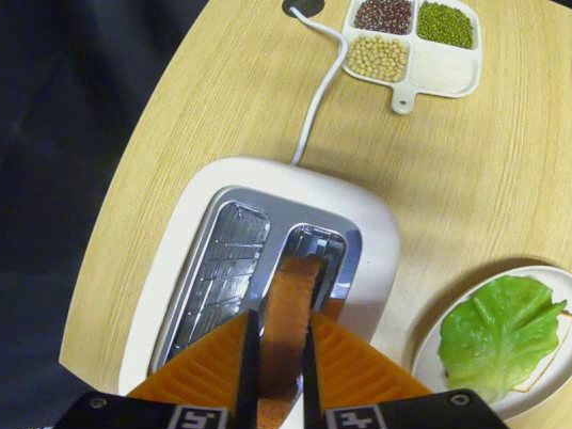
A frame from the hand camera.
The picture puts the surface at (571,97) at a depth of 0.29 metres.
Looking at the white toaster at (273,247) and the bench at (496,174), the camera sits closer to the white toaster.
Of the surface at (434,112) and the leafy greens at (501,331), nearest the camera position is the leafy greens at (501,331).
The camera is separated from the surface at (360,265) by 0.16 metres.
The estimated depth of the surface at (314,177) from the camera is 0.18 metres.
